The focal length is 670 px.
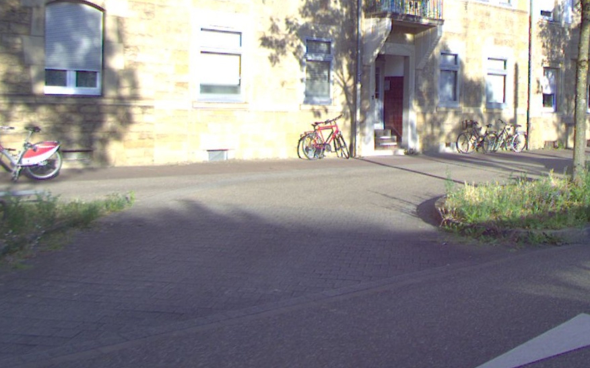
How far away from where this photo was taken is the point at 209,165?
51.0 feet

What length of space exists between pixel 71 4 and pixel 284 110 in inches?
234

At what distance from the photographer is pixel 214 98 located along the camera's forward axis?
16.6m

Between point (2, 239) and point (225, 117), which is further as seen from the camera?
point (225, 117)

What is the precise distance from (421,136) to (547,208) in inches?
468

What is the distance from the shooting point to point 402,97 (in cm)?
2102

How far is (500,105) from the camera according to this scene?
23522mm

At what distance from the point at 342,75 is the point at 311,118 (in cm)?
163

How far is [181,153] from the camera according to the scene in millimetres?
16237

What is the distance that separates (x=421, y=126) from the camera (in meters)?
21.2

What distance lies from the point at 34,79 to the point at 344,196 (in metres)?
7.12

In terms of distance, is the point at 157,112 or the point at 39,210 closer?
the point at 39,210

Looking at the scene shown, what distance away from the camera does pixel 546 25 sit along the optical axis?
983 inches

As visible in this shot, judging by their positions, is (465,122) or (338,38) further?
(465,122)

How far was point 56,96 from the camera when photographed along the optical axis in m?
14.3

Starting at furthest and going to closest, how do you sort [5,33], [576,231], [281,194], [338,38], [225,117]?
1. [338,38]
2. [225,117]
3. [5,33]
4. [281,194]
5. [576,231]

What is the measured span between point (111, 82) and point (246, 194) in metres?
5.48

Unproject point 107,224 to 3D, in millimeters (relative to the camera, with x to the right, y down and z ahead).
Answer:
(-2317, 470, 8600)

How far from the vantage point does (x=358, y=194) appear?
11591mm

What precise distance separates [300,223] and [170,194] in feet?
10.5

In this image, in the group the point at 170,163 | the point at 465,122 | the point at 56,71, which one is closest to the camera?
the point at 56,71

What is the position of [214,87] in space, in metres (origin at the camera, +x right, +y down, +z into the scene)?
(-2.00, -2.32, 16.76)

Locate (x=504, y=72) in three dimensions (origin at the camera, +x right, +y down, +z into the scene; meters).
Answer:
(7.75, -3.95, 23.93)
